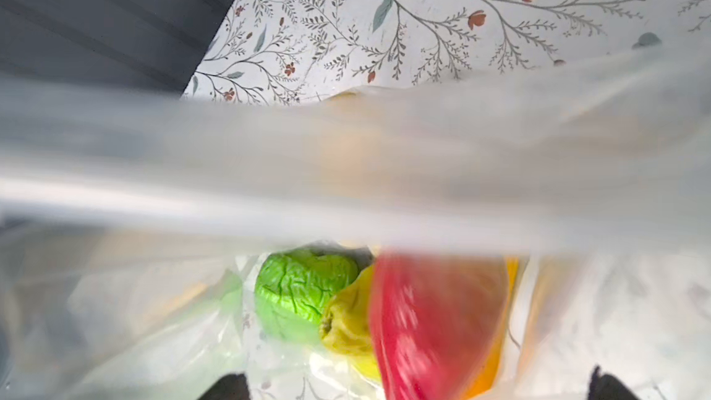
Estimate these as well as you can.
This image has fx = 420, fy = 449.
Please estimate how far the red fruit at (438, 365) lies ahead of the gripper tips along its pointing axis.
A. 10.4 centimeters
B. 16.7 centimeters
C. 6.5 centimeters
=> C.
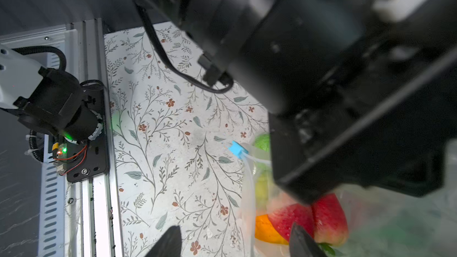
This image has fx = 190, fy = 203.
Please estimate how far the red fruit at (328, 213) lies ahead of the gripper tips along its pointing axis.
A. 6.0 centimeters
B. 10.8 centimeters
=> B.
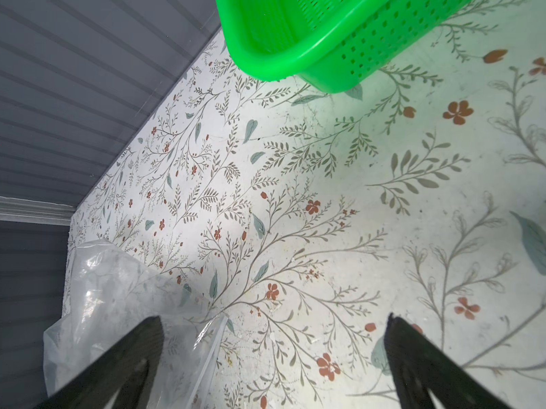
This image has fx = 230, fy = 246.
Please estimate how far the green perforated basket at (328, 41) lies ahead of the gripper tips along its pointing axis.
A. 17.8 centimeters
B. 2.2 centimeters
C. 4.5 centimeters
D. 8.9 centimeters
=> D.
